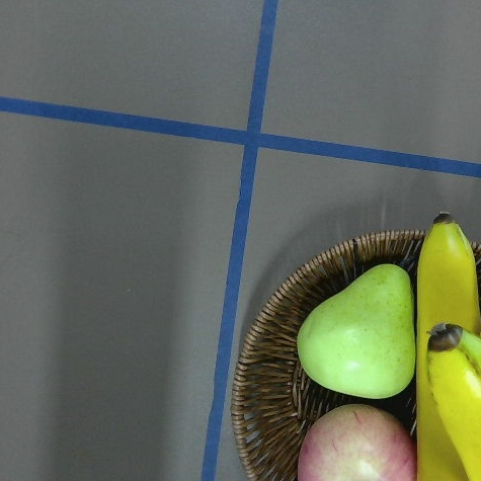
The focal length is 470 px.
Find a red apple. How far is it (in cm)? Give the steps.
Pixel: (354, 446)
Edge pixels: (304, 443), (412, 443)
Span in the image = 412 - 304 = 108 px
Actual span ≈ 6.8 cm
Depth = focal length * actual span / span in the image = 470 * 6.8 / 108 = 29.6 cm
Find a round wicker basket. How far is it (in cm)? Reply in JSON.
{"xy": [268, 390], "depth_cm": 33.2}
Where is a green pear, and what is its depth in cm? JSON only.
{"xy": [361, 329], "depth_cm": 28.0}
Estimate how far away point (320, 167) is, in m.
0.34
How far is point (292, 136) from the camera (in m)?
0.34
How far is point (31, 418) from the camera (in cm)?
34.6
